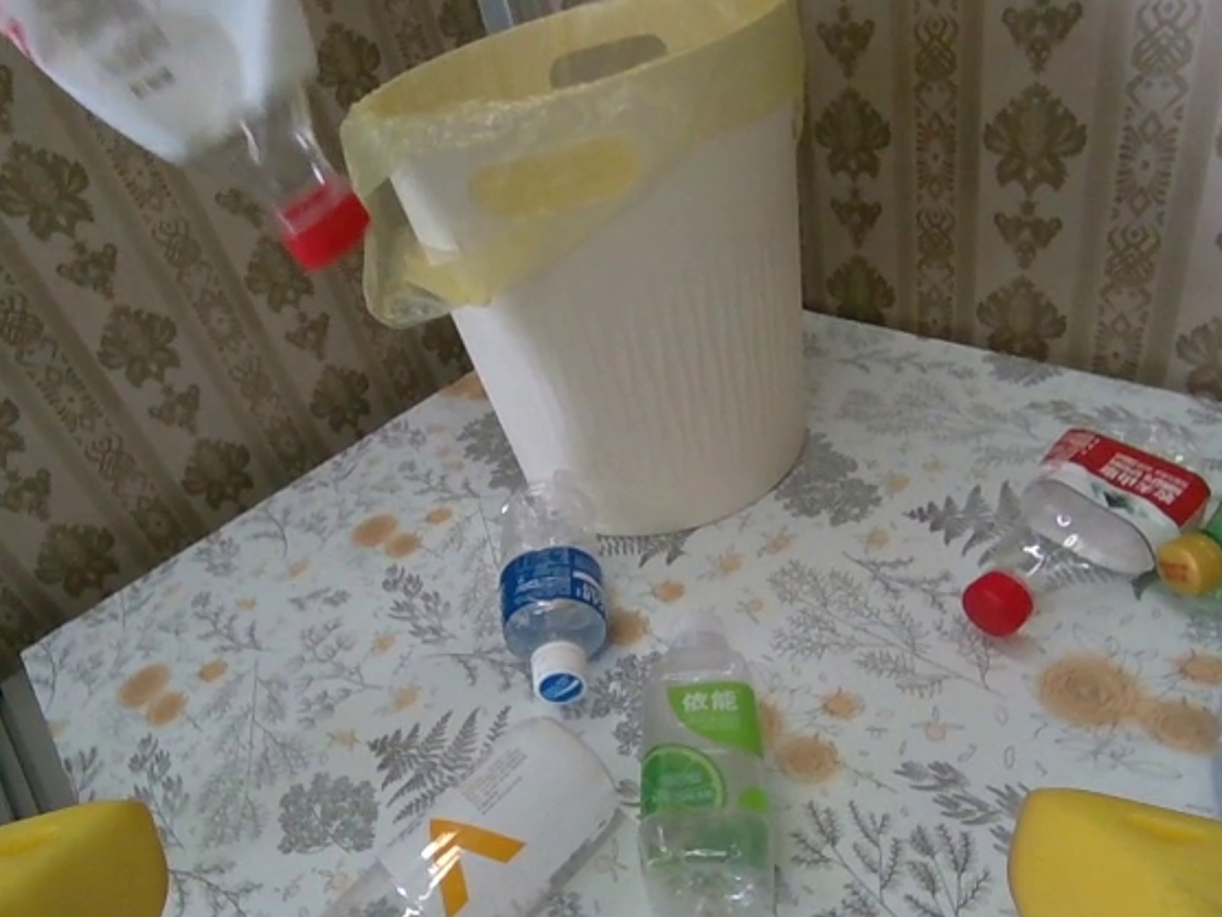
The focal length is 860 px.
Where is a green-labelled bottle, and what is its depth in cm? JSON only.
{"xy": [705, 777], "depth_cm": 37.8}
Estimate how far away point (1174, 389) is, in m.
0.60
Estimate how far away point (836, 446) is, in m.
0.63
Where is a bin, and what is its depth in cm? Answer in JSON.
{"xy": [615, 273], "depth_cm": 46.4}
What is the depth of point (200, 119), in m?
0.24
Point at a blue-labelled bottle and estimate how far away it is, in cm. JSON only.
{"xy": [553, 591], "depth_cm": 49.4}
